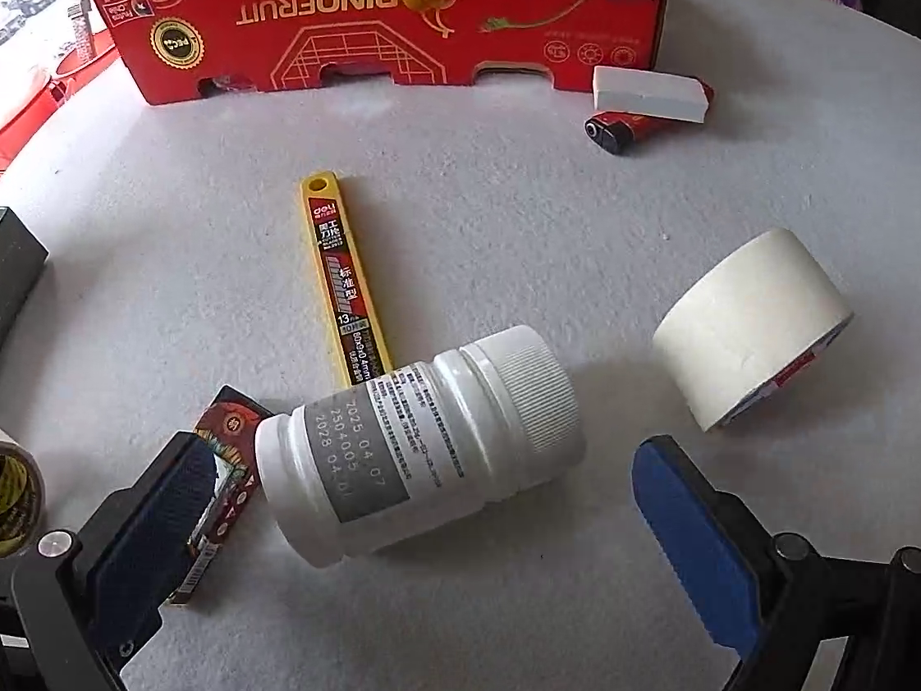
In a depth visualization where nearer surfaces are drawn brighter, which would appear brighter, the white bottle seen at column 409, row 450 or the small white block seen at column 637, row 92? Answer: The white bottle
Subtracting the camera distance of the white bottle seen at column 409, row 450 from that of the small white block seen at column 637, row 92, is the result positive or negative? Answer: Positive
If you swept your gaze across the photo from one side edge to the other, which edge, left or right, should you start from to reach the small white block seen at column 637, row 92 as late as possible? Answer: Left
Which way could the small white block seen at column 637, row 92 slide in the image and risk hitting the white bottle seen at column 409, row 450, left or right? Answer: Left
